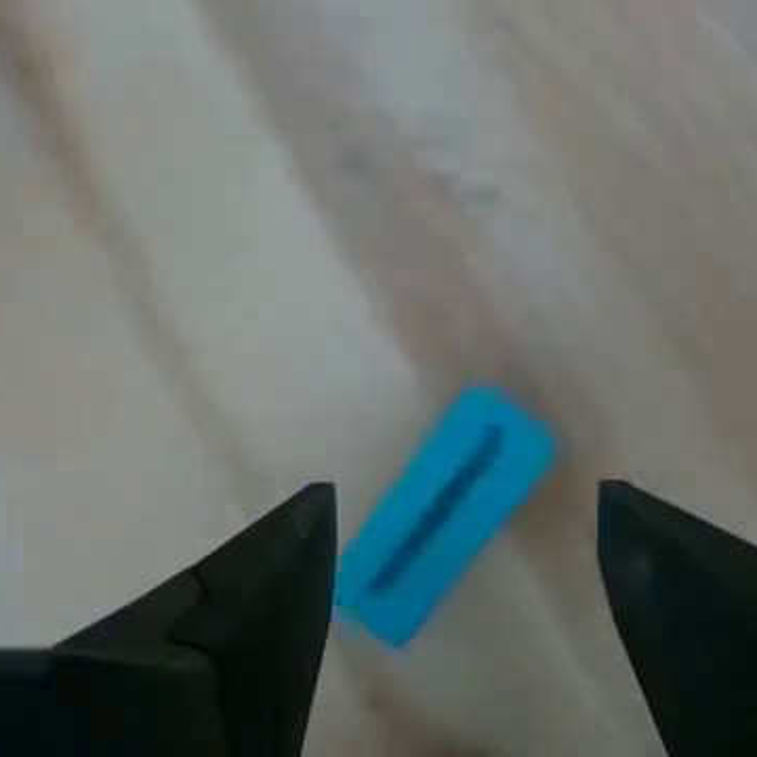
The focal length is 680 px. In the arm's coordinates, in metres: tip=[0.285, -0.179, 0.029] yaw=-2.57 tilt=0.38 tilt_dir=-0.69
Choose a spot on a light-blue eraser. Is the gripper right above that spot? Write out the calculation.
Light-blue eraser: pixel (480, 463)
Going straight down, the gripper lands at: (465, 484)
Error right in the picture ≈ 0.003 m
Error up in the picture ≈ 0.004 m
Picture right, in the arm's axes = (cos(yaw), sin(yaw)) = (cos(-2.57), sin(-2.57)) = (-0.841, -0.541)
Picture up, in the arm's axes = (-sin(yaw), cos(yaw)) = (0.541, -0.841)
Move = error right × picture right + error up × picture up = 0.003 × (-0.841, -0.541) + 0.004 × (0.541, -0.841) = (0.000, -0.005) m
Goal = tip + move = (0.285, -0.179) + (0.000, -0.005) = (0.285, -0.184) m
Length of the move = √(0.000² + (-0.005)²) = 0.005 m
Lined up (within 0.02 m)? 0.005 < 0.02, so yes
